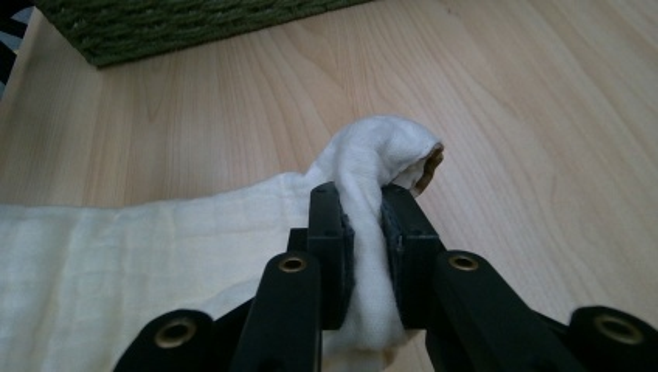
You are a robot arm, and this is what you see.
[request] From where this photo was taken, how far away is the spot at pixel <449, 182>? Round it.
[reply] 7 inches.
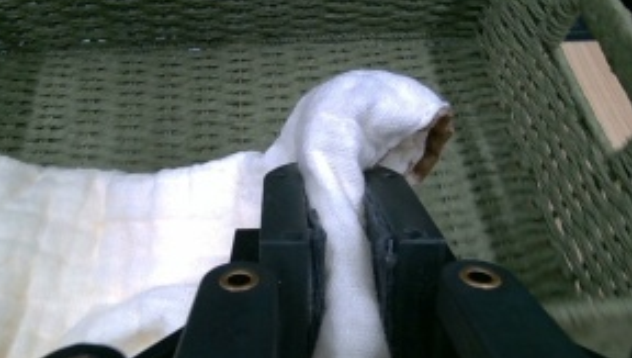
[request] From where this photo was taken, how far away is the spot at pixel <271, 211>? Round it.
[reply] 3 inches.
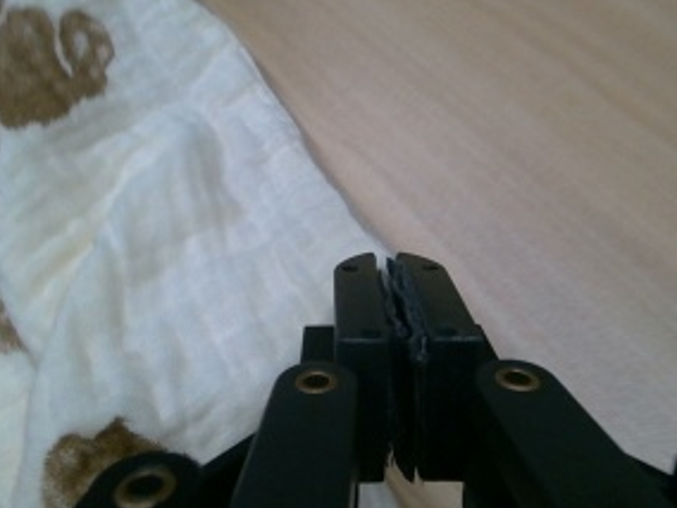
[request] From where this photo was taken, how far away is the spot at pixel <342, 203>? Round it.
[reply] 5 inches.
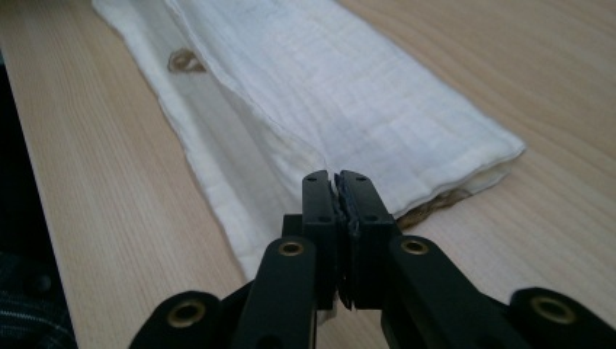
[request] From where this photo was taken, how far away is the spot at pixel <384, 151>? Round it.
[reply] 6 inches.
